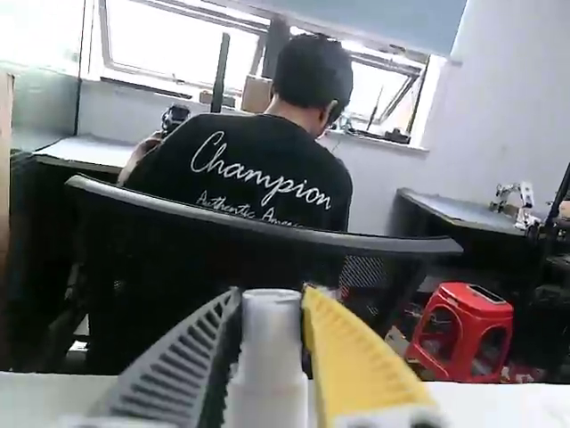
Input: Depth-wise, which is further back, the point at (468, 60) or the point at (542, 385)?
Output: point at (468, 60)
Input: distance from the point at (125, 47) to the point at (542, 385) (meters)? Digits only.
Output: 1.60
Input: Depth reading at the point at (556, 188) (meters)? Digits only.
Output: 1.97
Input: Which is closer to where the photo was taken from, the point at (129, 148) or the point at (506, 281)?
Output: point at (129, 148)
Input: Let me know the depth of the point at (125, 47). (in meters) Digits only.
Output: 1.51
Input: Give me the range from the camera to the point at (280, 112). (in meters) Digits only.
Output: 0.81
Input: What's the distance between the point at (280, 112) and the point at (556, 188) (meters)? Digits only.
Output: 1.76
